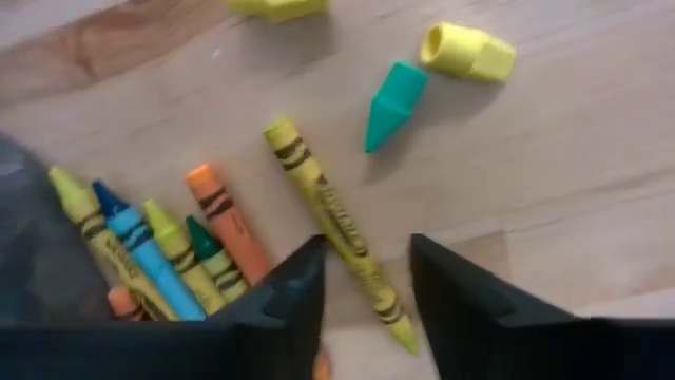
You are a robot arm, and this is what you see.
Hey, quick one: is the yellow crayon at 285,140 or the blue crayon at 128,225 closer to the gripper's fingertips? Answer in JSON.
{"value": "yellow crayon"}

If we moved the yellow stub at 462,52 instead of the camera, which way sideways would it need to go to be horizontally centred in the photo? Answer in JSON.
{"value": "left"}

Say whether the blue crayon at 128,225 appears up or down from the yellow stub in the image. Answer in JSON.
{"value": "down"}

